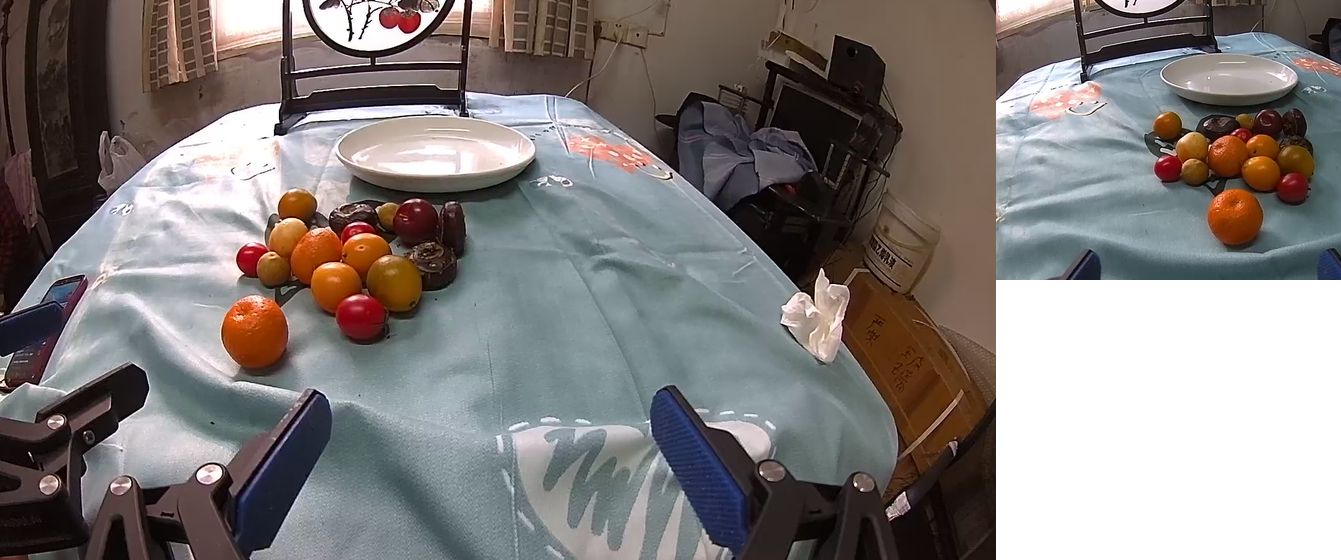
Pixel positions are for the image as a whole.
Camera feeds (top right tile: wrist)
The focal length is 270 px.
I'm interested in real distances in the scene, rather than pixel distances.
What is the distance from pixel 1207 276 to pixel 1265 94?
0.964ft

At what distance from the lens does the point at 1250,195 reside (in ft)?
0.687

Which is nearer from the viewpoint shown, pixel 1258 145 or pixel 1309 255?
pixel 1309 255

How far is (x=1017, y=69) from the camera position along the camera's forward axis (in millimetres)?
1195

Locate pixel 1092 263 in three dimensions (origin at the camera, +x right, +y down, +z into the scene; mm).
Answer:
(-34, 51, 103)

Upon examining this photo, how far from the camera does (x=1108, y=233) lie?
0.769ft

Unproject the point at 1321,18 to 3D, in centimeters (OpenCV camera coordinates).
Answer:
(88.9, -78.3, 132.1)

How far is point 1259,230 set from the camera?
0.217 m

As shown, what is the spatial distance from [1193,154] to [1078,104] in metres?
0.304

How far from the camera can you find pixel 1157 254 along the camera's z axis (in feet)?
0.643

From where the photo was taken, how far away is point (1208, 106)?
1.422 ft

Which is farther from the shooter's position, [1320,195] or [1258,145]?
[1258,145]

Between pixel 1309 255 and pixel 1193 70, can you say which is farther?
pixel 1193 70

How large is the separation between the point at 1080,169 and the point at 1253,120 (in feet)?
0.775

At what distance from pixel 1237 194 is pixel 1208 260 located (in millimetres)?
60

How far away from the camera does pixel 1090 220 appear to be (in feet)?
0.826

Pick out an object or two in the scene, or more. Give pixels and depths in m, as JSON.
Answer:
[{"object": "empty white plate", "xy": [1229, 78], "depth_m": 0.531}]

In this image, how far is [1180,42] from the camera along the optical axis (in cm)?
70.2
